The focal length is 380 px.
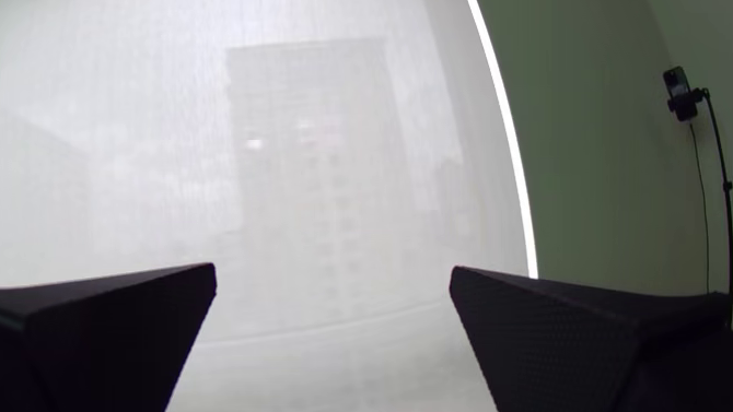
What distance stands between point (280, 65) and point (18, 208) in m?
0.619

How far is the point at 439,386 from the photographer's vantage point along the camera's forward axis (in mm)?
681

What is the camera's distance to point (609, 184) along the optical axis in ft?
2.831

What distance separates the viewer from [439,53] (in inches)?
29.80

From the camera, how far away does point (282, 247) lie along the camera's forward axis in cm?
63.6

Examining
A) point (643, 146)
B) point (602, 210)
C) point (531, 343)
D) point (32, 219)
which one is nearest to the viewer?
point (531, 343)

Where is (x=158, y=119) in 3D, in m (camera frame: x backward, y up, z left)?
(-0.600, 0.155, 0.380)

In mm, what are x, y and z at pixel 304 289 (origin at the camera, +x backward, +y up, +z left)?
(-638, -146, 106)

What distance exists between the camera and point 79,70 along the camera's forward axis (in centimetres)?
56.1

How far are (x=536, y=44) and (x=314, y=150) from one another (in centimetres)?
64.8

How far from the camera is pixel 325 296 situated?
646 mm

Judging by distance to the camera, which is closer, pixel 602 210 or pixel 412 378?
pixel 412 378

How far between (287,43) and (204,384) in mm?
665

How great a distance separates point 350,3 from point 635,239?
3.193 ft

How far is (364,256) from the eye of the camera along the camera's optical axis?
0.671 m

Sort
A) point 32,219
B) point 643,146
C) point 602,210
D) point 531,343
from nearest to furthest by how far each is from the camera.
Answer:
point 531,343
point 32,219
point 602,210
point 643,146

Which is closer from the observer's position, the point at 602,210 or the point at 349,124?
the point at 349,124

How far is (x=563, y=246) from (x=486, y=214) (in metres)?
0.242

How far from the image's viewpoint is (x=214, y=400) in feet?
1.883

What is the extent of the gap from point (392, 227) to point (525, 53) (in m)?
0.564

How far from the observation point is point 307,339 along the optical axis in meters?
0.630

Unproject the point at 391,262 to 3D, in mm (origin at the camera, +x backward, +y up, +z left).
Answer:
(-682, -104, -45)

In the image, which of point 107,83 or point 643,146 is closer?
point 107,83
